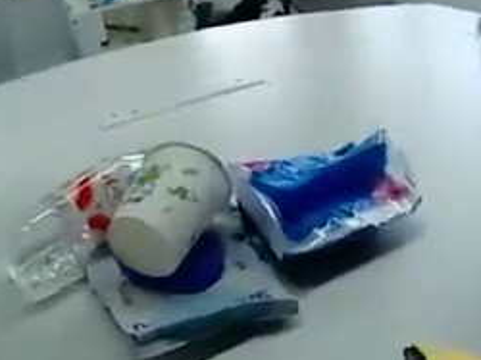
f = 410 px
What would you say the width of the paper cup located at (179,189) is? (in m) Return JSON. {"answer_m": 0.056}
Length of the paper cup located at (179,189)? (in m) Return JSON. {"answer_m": 0.096}
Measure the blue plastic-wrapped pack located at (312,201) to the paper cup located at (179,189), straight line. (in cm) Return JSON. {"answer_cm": 9.9}
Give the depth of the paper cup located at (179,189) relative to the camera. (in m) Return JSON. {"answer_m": 0.268}
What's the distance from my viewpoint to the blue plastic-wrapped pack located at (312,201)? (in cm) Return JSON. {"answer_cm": 28.7}
